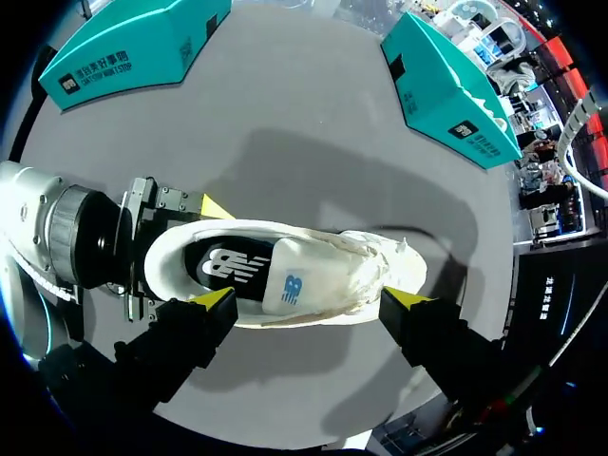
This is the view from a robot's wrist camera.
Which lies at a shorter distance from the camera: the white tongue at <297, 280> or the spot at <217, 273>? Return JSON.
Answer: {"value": "white tongue at <297, 280>"}
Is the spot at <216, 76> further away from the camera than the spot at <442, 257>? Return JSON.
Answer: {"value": false}
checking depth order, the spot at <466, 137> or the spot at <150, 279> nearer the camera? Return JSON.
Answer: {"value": "spot at <150, 279>"}
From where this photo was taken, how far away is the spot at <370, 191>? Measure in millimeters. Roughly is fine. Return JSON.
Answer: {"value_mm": 269}
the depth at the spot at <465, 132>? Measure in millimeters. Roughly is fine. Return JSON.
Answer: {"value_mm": 279}
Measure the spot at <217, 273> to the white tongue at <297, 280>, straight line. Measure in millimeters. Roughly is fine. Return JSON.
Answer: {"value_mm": 80}
